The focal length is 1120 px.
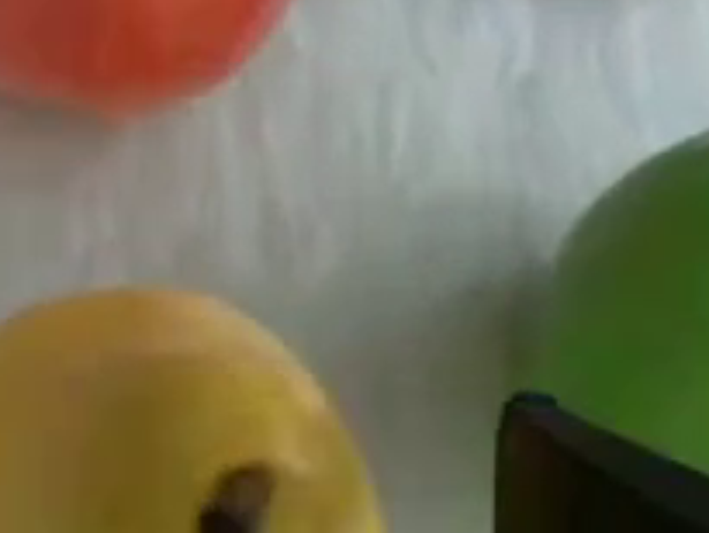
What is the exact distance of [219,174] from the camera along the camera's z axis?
0.668ft

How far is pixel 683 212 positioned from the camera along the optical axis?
0.170 m

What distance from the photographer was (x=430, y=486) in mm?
208

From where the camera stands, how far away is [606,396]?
6.72 inches

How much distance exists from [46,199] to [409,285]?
0.223 ft

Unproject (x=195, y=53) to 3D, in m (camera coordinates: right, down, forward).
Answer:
(-0.023, -0.030, 0.158)

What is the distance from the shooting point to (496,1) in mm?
230

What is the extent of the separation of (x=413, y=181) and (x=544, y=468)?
0.122 meters

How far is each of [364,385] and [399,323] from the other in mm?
13

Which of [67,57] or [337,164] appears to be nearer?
[67,57]

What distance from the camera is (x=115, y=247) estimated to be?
0.638 ft

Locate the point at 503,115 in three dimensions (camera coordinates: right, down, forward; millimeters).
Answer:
(27, -29, 226)

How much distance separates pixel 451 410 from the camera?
212 millimetres

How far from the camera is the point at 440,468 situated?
21.0cm

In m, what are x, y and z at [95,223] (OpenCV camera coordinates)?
(-0.045, -0.008, 0.194)

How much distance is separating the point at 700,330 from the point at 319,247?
2.75 inches

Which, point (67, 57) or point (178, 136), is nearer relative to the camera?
point (67, 57)

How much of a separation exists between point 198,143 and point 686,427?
0.093m

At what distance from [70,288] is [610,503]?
0.121 m

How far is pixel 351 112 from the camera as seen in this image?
21.5 centimetres
